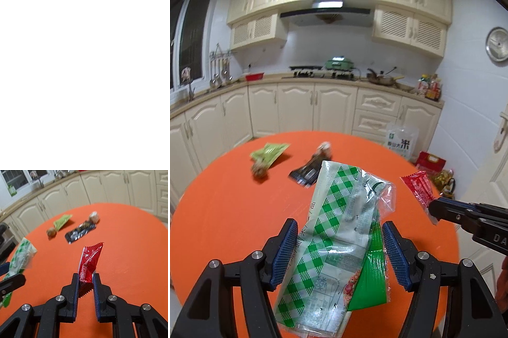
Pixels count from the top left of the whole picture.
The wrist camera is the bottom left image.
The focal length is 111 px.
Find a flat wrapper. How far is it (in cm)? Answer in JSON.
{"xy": [80, 233], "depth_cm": 32.2}
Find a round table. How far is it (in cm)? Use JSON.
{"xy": [140, 259], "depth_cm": 20.0}
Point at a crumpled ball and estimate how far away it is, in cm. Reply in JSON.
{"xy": [94, 217], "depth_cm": 32.8}
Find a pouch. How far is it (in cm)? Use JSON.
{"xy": [62, 222], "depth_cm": 38.8}
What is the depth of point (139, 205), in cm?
130.5
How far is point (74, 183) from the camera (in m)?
1.53
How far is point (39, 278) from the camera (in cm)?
24.7
